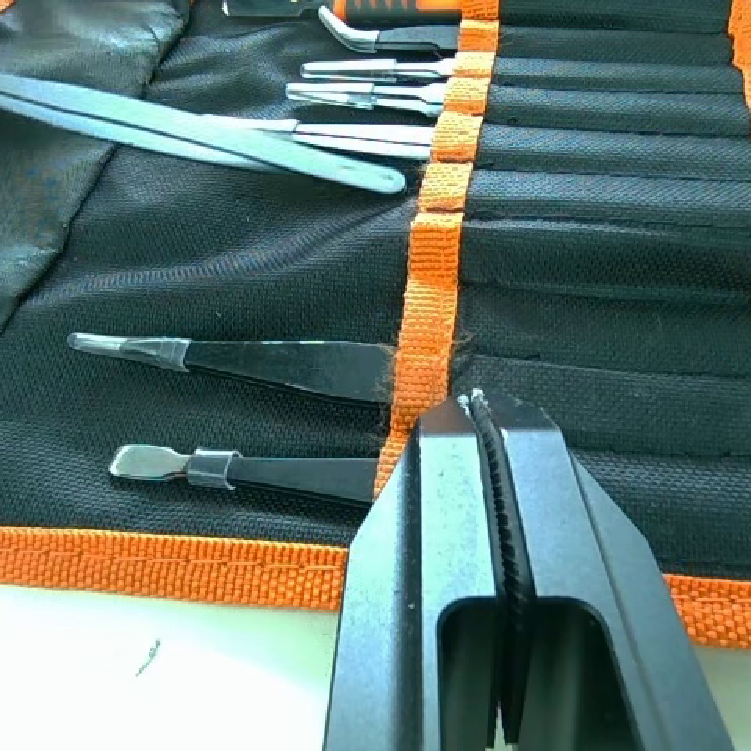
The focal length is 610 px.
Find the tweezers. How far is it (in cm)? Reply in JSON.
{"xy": [338, 371], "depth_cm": 11.1}
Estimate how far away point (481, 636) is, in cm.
5.7
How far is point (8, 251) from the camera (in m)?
0.136
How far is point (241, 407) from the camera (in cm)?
11.1
